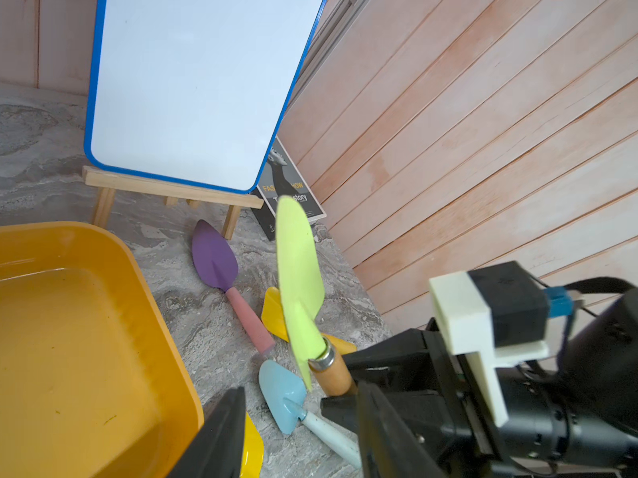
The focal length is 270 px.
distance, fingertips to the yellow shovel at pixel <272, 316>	32.6cm
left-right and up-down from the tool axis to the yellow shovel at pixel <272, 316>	Left: 4.4cm, down: 19.1cm
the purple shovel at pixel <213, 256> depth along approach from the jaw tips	29.5cm
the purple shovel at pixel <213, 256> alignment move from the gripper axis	Left: 13.3cm, down: 11.2cm
